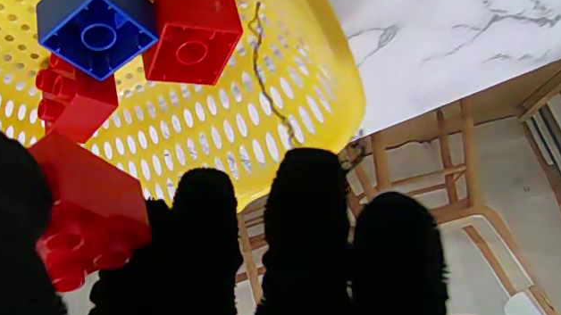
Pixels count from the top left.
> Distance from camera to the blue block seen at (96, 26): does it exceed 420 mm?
Nope.
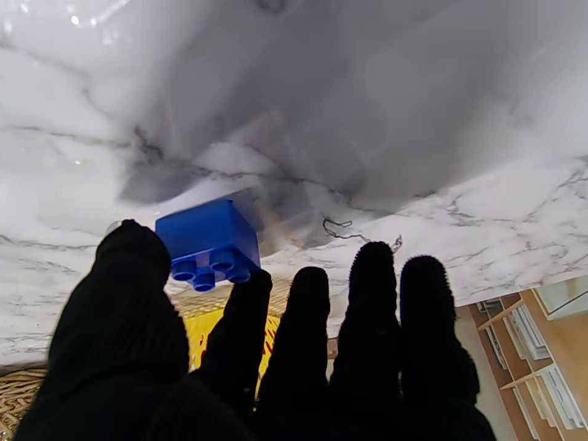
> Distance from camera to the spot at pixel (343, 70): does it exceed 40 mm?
Yep.
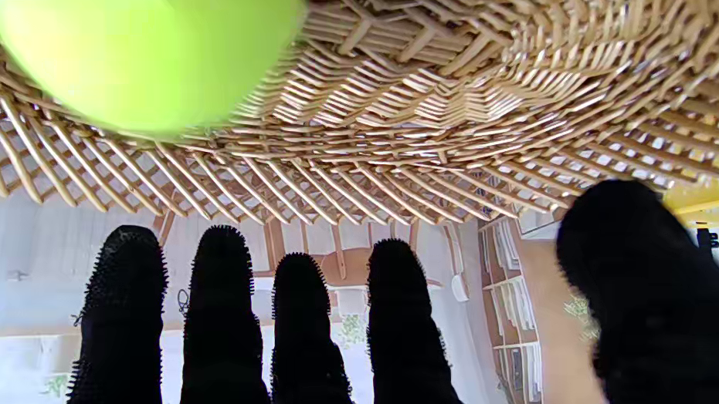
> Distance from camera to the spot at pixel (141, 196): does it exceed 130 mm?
Yep.
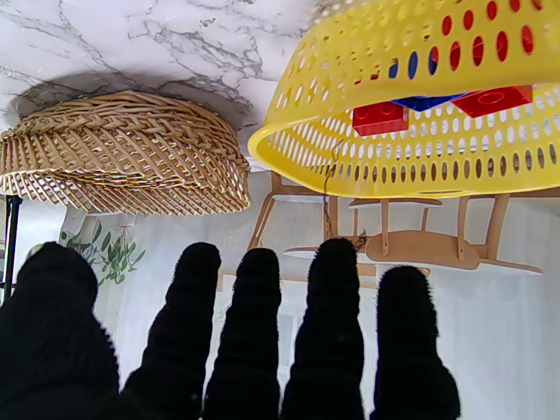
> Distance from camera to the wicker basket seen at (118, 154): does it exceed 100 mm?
Yep.
